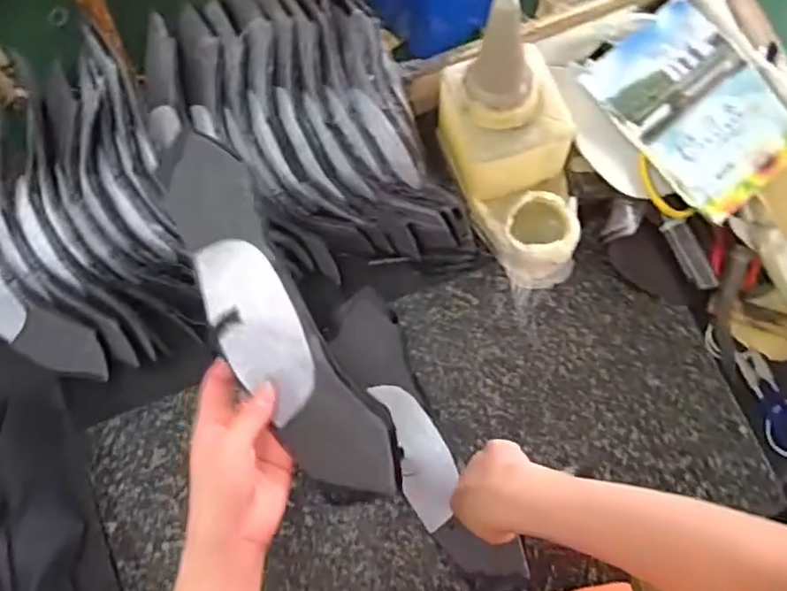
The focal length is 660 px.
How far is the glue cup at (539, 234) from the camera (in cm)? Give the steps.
Opposite edges: (539, 191), (539, 288)
True size ≈ 10.3 cm
Apparent size = 288 - 191 = 97 px
Depth = focal length · true size / apparent size = 660 · 10.3 / 97 = 70.1 cm
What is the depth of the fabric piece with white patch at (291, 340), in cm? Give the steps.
Opposite edges: (181, 139), (389, 495)
True size ≈ 31.0 cm
Apparent size = √((389 - 181)² + (495 - 139)²) = 412 px
Depth = focal length · true size / apparent size = 660 · 31.0 / 412 = 49.7 cm
